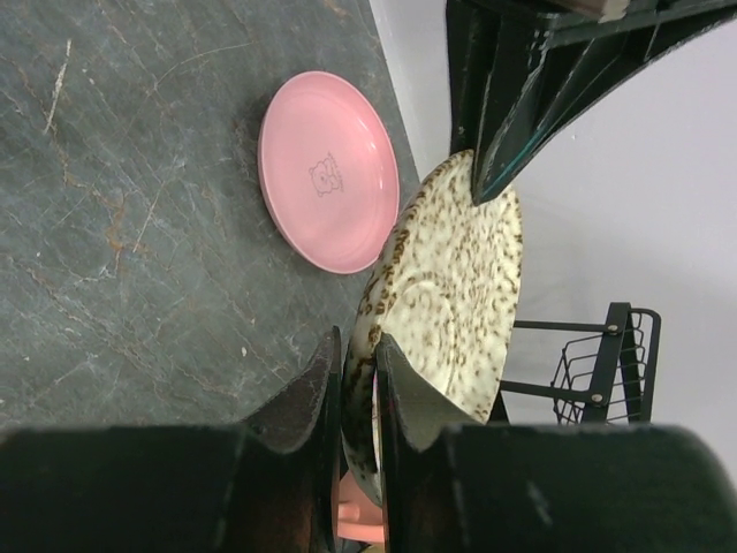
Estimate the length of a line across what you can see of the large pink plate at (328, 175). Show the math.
Real size: about 19.6 cm
Edges: (296, 77), (360, 270)
Size in the image = sqrt((360 - 296)^2 + (270 - 77)^2) = 203 px
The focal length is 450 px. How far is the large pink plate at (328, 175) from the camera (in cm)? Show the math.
Distance = focal length * real size / size in the image = 450 * 19.6 / 203 = 43.4 cm
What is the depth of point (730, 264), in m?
0.496
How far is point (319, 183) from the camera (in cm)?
45.9
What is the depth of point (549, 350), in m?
0.672
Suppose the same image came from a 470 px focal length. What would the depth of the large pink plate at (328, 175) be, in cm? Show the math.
Distance = focal length * real size / size in the image = 470 * 19.6 / 203 = 45.4 cm
